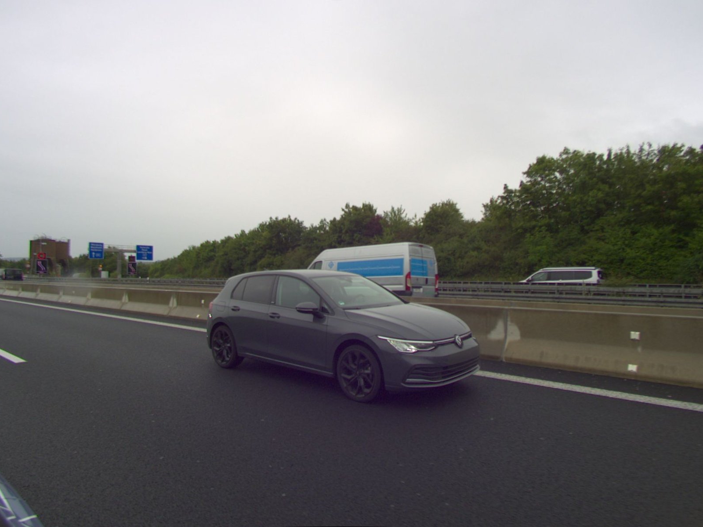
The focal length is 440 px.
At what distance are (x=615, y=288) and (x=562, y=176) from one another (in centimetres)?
2869

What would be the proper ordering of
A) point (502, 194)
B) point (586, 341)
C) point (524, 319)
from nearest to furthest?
1. point (586, 341)
2. point (524, 319)
3. point (502, 194)

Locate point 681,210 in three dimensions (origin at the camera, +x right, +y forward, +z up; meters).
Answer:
(29.87, 40.47, 4.70)

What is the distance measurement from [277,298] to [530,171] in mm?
48713

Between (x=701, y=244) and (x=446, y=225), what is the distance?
28.0m

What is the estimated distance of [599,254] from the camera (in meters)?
40.1

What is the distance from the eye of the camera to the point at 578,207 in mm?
42239

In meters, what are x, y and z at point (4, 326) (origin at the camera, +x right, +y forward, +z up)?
(-9.67, 11.96, -1.69)

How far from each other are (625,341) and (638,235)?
3936 cm

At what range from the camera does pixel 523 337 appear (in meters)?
6.75

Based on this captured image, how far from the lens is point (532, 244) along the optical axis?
43.5 metres

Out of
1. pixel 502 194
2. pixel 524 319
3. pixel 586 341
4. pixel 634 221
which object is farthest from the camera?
pixel 502 194

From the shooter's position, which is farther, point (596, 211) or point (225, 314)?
point (596, 211)

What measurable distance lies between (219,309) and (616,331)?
5.58 metres

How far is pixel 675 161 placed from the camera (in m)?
37.3

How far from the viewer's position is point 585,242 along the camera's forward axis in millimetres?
41961

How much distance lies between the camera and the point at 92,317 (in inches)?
554

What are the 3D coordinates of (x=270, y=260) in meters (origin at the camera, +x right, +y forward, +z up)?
(-14.61, 79.08, 0.57)

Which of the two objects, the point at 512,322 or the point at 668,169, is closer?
the point at 512,322

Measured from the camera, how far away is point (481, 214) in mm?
60382

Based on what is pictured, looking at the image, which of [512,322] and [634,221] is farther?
[634,221]

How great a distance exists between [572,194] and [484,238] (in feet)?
34.7

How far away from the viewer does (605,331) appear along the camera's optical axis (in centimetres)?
610
